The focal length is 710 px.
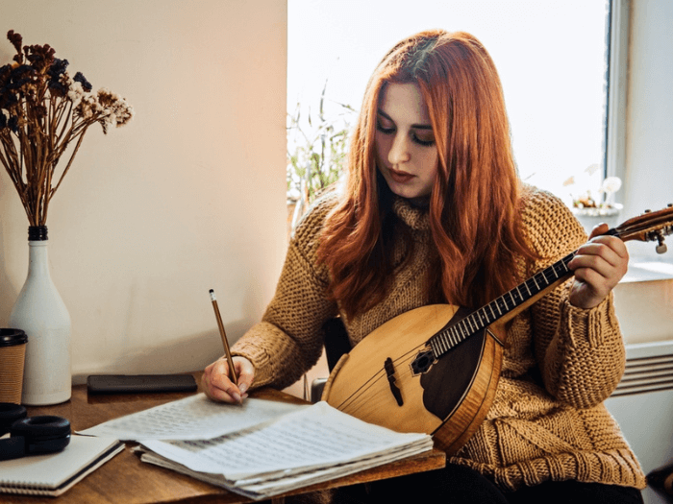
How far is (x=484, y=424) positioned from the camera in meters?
1.33

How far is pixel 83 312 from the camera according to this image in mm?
1505

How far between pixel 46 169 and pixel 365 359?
68 centimetres

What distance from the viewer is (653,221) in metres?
1.09

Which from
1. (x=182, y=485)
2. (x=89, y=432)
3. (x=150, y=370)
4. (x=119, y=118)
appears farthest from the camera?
(x=150, y=370)

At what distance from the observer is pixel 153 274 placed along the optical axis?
5.12 ft

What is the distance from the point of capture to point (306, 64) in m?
2.16

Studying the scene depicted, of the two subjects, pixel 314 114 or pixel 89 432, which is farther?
pixel 314 114

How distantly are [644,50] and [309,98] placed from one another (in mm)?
1234

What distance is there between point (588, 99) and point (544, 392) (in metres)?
1.54

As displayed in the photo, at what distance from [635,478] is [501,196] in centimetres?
58

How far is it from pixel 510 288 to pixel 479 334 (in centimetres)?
21

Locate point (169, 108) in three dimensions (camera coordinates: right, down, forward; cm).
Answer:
(-36, -31, 154)

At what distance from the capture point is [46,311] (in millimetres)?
1292

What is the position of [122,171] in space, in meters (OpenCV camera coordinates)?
(-0.45, -0.17, 1.51)

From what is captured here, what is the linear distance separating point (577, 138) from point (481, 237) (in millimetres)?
1386

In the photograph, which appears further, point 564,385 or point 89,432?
point 564,385

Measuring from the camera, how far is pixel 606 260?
1.12 metres

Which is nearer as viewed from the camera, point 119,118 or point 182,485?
point 182,485

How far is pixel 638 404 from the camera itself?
2.23m

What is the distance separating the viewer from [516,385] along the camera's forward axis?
1.40 meters

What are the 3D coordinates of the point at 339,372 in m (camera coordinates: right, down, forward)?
(0.01, 0.23, 1.34)

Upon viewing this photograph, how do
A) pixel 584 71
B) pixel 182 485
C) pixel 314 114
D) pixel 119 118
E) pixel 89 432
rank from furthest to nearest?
pixel 584 71
pixel 314 114
pixel 119 118
pixel 89 432
pixel 182 485
